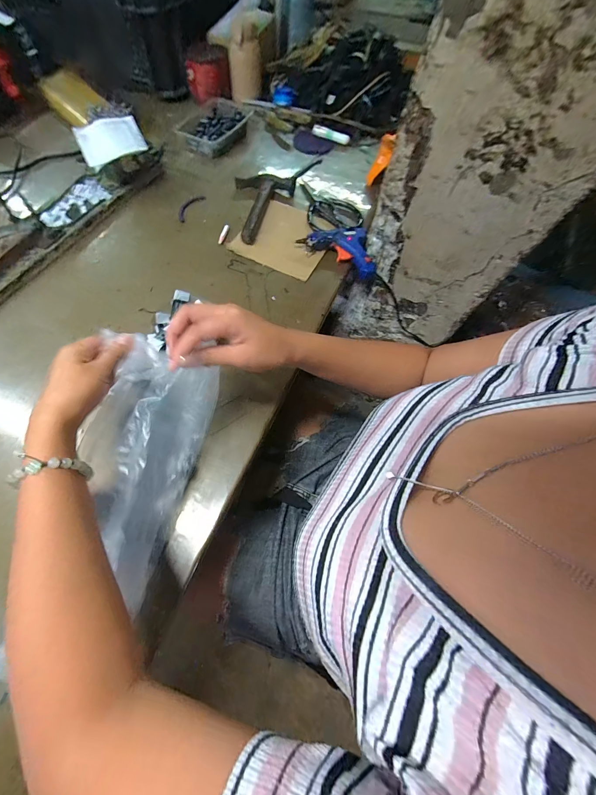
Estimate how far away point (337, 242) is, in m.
0.512
